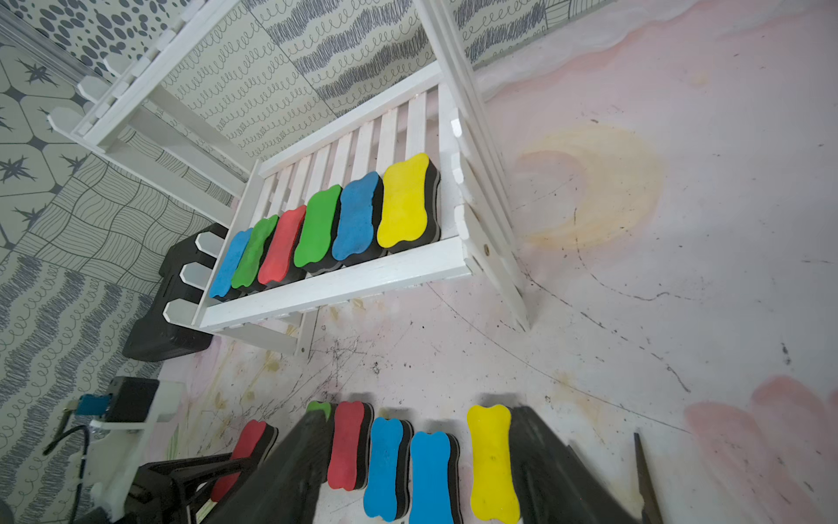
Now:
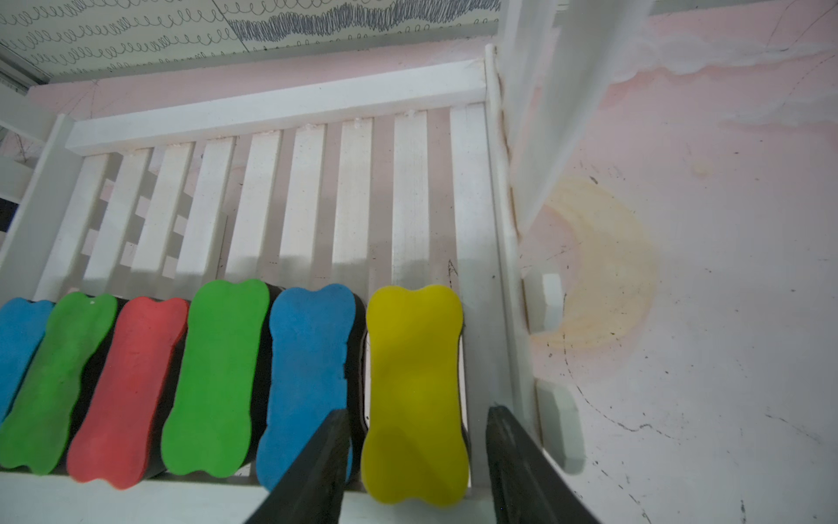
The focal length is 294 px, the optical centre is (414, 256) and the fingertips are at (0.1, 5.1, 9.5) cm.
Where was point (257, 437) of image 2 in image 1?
[333, 241]
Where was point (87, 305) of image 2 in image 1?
[266, 221]
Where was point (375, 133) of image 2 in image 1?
[399, 113]
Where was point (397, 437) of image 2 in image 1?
[393, 218]
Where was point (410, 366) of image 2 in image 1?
[401, 190]
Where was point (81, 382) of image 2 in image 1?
[263, 248]
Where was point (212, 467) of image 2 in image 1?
[314, 259]
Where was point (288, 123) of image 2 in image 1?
[354, 126]
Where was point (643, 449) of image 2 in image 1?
[662, 313]
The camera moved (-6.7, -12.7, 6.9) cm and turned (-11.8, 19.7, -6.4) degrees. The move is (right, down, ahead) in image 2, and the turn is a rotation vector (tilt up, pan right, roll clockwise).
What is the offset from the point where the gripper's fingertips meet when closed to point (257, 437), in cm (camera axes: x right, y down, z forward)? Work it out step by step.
Same point in image 1: (333, 241)
Lens distortion: small
With the camera's turn undone = (333, 241) rotated by (11.8, -19.7, 6.4) degrees = (208, 152)
Disparity in y = 152 − 437 = -285 px
Pixels from centre = 152 − 256 = -104 px
Depth = (focal length × move down − pixels from centre × move ahead) ÷ disparity = (294 × (-12.7) − (-104) × 6.9) ÷ (-285) = (-3733.8 − (-717.6)) ÷ (-285) = -3016.2 ÷ (-285) = 10.6 cm
Right of the camera ≈ -5.7 cm
Down from the camera ≈ 6.1 cm
From the fingertips = (right, down, depth) − fingertips = (-5.7, 6.1, 10.6) − (0.1, 5.1, 9.5) = (-5.8, 1.0, 1.1) cm
Would the fingertips close on that exact spot? no
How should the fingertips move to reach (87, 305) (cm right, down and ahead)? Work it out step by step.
Same point in image 1: (266, 221)
Lens distortion: small
With the camera's turn undone = (266, 221) rotated by (11.8, -19.7, 6.4) degrees = (99, 105)
Disparity in y = 105 − 305 = -200 px
Pixels from centre = 105 − 256 = -151 px
Depth = (focal length × move down − pixels from centre × move ahead) ÷ disparity = (294 × (-12.7) − (-151) × 6.9) ÷ (-200) = (-3733.8 − (-1041.9)) ÷ (-200) = -2691.9 ÷ (-200) = 13.5 cm
Right of the camera ≈ -15.1 cm
Down from the camera ≈ 2.1 cm
From the fingertips = (right, down, depth) − fingertips = (-15.1, 2.1, 13.5) − (0.1, 5.1, 9.5) = (-15.2, -3.0, 4.0) cm
Would the fingertips close on that exact spot? no
